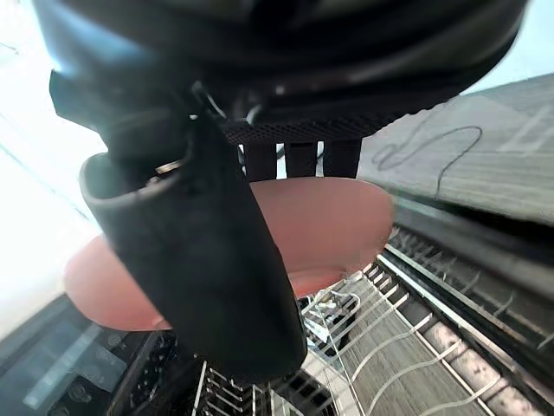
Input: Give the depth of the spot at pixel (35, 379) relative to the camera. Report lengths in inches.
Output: 9.5 inches
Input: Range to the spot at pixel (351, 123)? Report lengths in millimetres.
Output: 67 millimetres
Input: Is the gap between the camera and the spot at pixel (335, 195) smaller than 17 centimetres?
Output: yes
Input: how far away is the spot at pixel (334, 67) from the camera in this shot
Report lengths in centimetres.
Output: 4.8 centimetres
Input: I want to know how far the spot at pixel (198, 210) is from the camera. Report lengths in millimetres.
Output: 52 millimetres
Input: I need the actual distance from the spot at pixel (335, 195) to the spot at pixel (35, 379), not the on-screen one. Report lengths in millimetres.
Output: 336 millimetres
